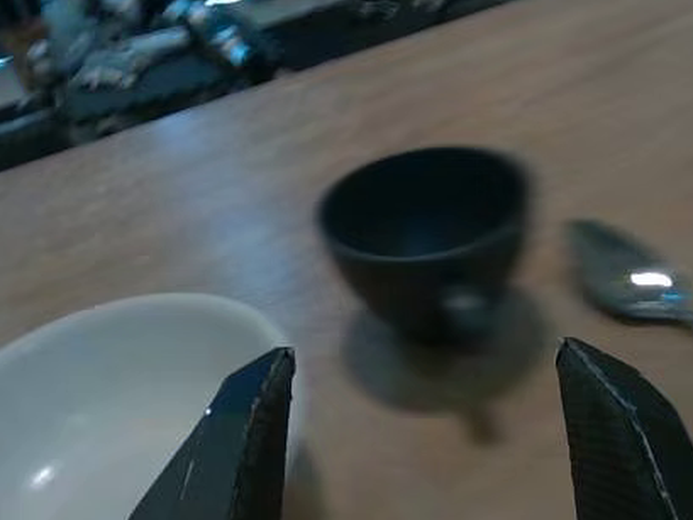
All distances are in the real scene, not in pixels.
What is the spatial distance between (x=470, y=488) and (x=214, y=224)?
0.270 metres

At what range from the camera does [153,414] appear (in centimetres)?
27.7

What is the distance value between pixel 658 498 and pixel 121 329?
0.243 meters

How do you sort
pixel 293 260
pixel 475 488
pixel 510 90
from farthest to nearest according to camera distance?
pixel 510 90
pixel 293 260
pixel 475 488

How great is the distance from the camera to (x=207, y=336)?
0.895 ft

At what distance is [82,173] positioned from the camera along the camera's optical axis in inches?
22.37

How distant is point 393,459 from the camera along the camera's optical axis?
0.254m

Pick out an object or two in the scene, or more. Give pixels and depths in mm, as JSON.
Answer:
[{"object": "white bowl", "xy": [11, 486], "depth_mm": 257}]

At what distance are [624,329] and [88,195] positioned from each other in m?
0.406

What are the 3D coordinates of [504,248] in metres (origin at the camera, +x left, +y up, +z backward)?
(-0.058, 0.004, -0.250)

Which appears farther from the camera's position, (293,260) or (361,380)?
(293,260)

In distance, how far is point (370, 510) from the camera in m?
0.238

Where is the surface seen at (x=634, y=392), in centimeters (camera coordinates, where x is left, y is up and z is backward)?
(-3.7, -1.7, -8.6)

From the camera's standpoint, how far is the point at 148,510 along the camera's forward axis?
0.241 ft

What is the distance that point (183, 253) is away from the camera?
0.427 meters

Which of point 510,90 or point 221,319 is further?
point 510,90

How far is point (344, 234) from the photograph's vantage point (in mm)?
296
